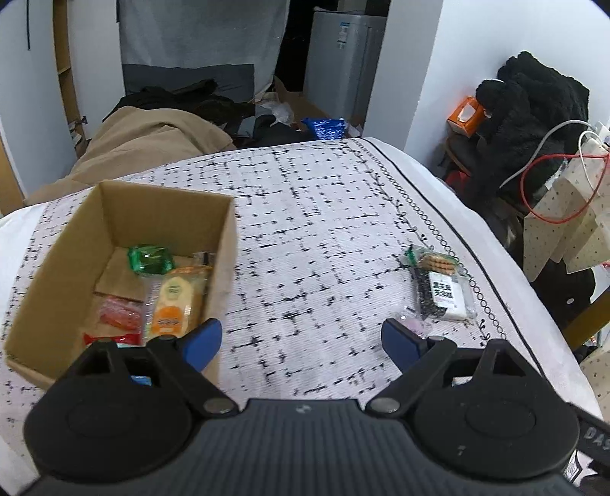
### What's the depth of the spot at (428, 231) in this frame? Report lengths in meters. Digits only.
0.382

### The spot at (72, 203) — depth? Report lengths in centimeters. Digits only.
34.5

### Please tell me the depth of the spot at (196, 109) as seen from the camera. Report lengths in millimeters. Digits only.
1166

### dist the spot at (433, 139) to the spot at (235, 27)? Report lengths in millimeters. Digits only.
1401

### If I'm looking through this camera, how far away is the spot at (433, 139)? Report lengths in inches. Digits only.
33.7

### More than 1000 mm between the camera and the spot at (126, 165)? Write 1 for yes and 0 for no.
0

